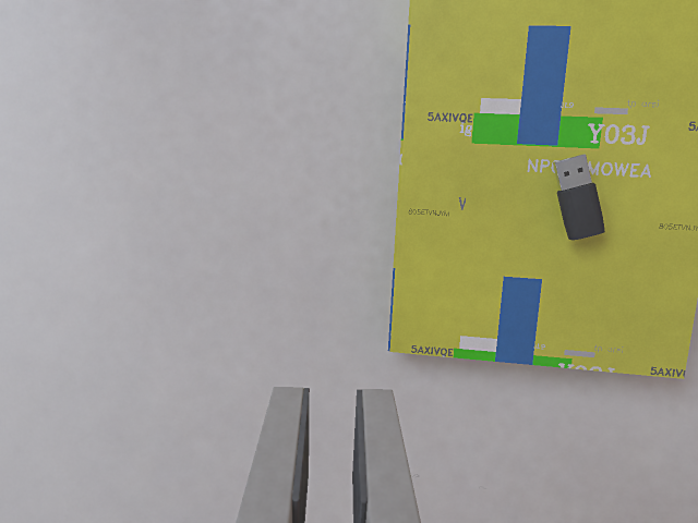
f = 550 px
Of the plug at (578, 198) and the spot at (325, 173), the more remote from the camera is the spot at (325, 173).
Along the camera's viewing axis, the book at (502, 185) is 23.1 cm out.
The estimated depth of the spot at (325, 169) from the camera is 25.7 cm.
